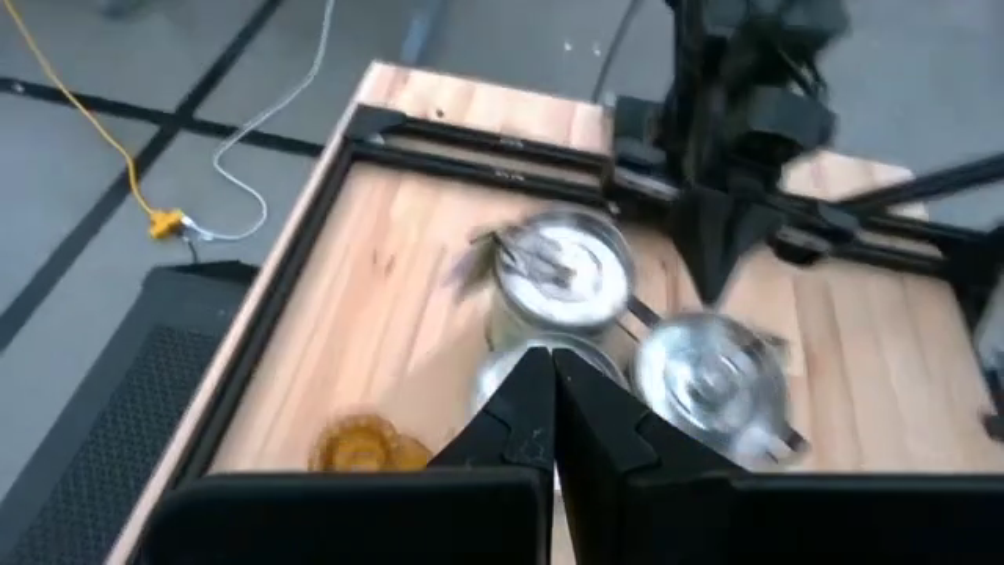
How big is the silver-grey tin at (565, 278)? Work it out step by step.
Real span: about 7.4 cm
Edge pixels: (494, 278), (634, 278)
Span in pixels = 634 - 494 = 140 px
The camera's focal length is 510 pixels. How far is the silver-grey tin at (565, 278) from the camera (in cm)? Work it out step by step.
Distance = focal length * real span / span in pixels = 510 * 7.4 / 140 = 27.0 cm
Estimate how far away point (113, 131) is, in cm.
165.9
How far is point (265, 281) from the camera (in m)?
0.49
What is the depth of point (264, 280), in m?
0.50
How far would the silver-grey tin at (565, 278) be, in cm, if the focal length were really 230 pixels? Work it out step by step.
Distance = focal length * real span / span in pixels = 230 * 7.4 / 140 = 12.2 cm
